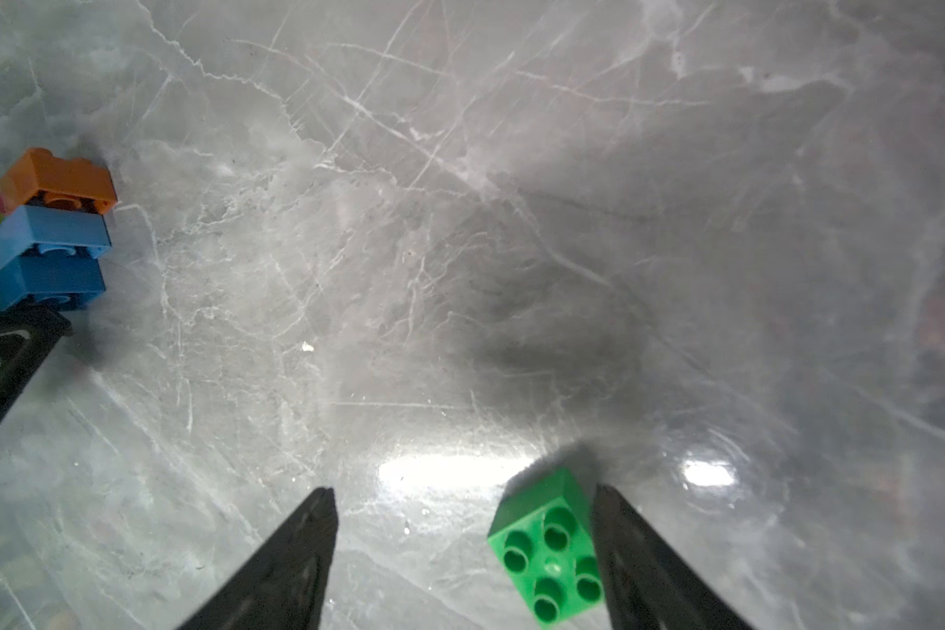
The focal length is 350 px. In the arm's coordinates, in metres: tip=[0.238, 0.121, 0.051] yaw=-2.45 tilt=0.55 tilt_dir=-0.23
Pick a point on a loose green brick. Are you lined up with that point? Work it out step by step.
Loose green brick: pixel (547, 545)
Where the gripper would land: (495, 442)
Gap right in the picture: about 0.022 m
Gap up in the picture: about -0.018 m
Picture right, in the arm's axes = (cos(yaw), sin(yaw)) = (cos(-2.45), sin(-2.45)) = (-0.770, -0.638)
Picture up, in the arm's axes = (-sin(yaw), cos(yaw)) = (0.638, -0.770)
Move = gap right * picture right + gap up * picture up = 0.022 * (-0.770, -0.638) + (-0.018) * (0.638, -0.770) = (-0.028, 0.000) m
Goal = tip + move = (0.238, 0.121) + (-0.028, 0.000) = (0.210, 0.121) m
Length of the move = sqrt((-0.028)^2 + 0.000^2) = 0.028 m
Lined up (within 0.02 m)? 0.028 >= 0.02, so no
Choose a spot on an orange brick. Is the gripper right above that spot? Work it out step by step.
Orange brick: pixel (57, 179)
Where the gripper would land: (495, 442)
Gap right in the picture: about -0.227 m
Gap up in the picture: about 0.107 m
Picture right, in the arm's axes = (cos(yaw), sin(yaw)) = (cos(-2.45), sin(-2.45)) = (-0.770, -0.638)
Picture up, in the arm's axes = (-sin(yaw), cos(yaw)) = (0.638, -0.770)
Move = gap right * picture right + gap up * picture up = -0.227 * (-0.770, -0.638) + 0.107 * (0.638, -0.770) = (0.243, 0.062) m
Goal = tip + move = (0.238, 0.121) + (0.243, 0.062) = (0.481, 0.183) m
Length of the move = sqrt(0.243^2 + 0.062^2) = 0.251 m
Lined up (within 0.02 m)? 0.251 >= 0.02, so no
